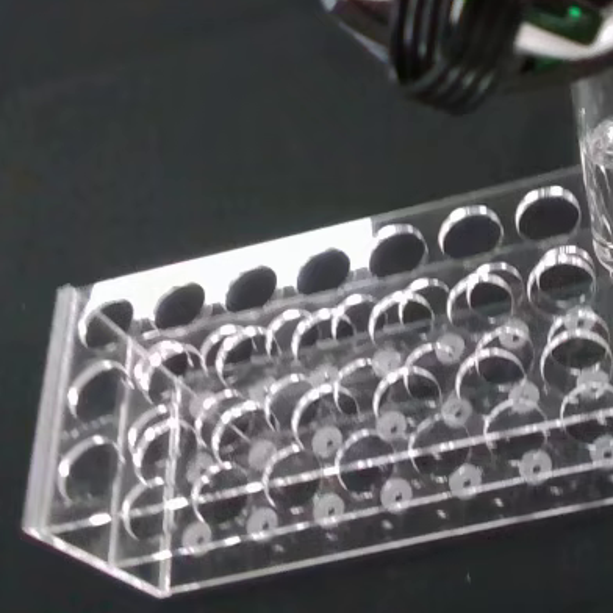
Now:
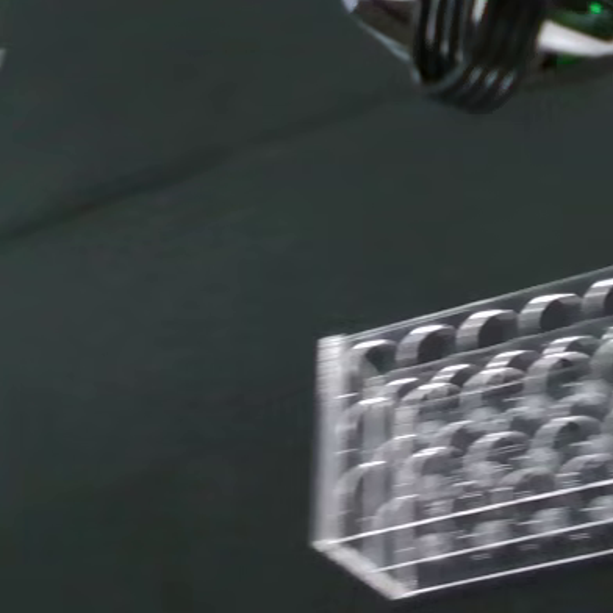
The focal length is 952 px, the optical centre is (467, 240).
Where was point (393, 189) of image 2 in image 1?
[191, 134]
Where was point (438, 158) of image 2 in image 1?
[246, 101]
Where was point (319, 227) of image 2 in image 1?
[104, 173]
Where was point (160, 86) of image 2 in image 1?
out of view
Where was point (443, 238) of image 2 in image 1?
[240, 189]
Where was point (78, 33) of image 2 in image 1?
out of view
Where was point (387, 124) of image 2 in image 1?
[193, 61]
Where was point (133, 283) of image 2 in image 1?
out of view
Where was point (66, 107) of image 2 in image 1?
out of view
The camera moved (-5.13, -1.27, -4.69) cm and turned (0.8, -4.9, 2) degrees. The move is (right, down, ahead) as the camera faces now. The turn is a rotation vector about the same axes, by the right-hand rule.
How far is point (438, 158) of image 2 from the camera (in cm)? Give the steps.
In image 1: (246, 101)
Lens distortion: small
With the camera's turn undone = (246, 101) rotated by (-0.8, 4.9, -2) degrees = (326, 123)
Disparity in x = 326 − 438 = -112 px
Pixels from centre = 326 − 467 = -141 px
Depth = (focal length × move right − pixels from centre × move ahead) / disparity = (952 × (-5.13) − (-141) × (-4.69)) / (-112) = (-4883.76 − 661.29) / (-112) = -5545.05 / (-112) = 49.5 cm
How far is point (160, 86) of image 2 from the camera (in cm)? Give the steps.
In image 1: out of view, so can't triangulate
Estimated depth ≈ 61.4 cm
